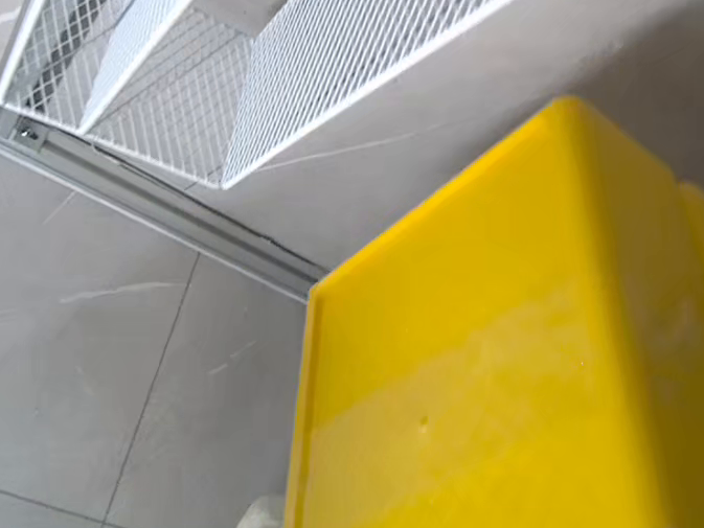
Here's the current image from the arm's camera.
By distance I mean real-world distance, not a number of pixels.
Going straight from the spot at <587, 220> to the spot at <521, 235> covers 0.028 m.
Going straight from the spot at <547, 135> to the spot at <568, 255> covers 0.053 m.
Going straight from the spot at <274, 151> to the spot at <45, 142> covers 0.454 m.
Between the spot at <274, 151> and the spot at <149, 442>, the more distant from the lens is the spot at <149, 442>.
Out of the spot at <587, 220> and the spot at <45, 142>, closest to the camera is the spot at <587, 220>.
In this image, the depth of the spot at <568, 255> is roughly 0.241 m.
